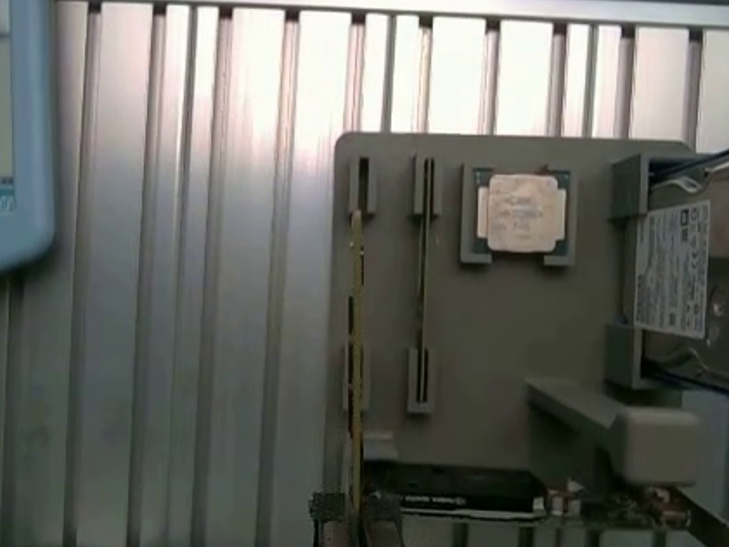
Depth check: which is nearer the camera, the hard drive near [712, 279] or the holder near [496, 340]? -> the hard drive
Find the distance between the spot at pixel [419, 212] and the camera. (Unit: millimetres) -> 380 millimeters
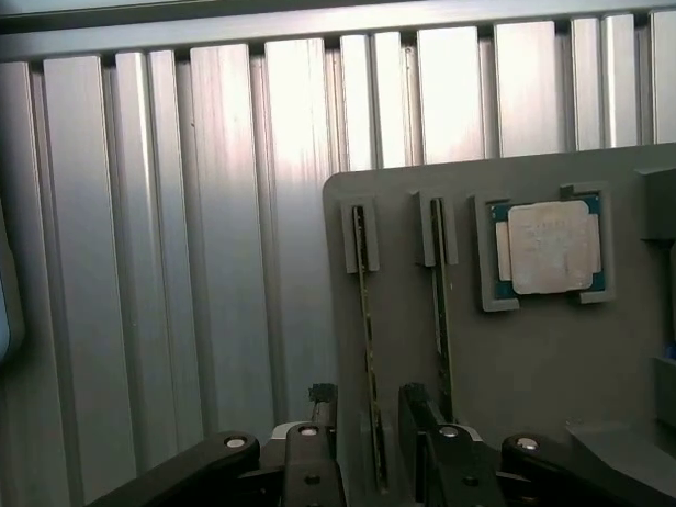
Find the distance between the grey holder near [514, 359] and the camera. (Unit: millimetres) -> 220 millimeters
